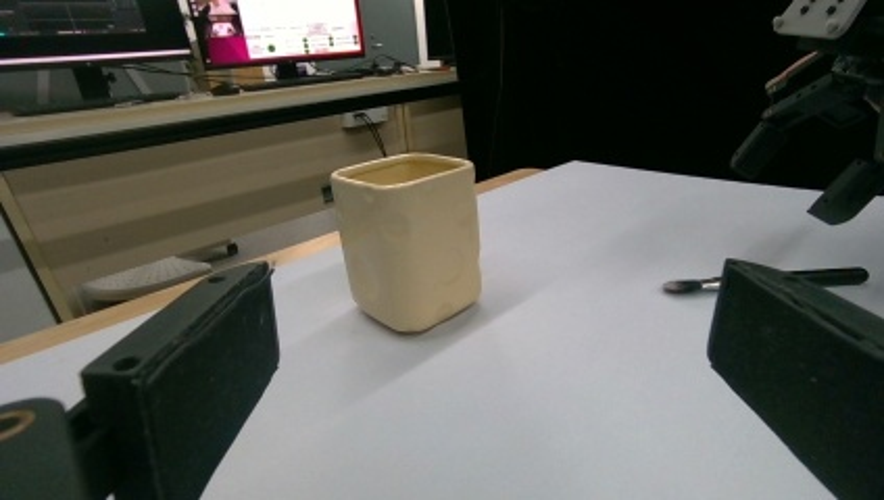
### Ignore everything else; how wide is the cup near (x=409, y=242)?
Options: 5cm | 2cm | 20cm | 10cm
10cm

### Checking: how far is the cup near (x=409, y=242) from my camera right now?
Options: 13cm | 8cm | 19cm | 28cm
28cm

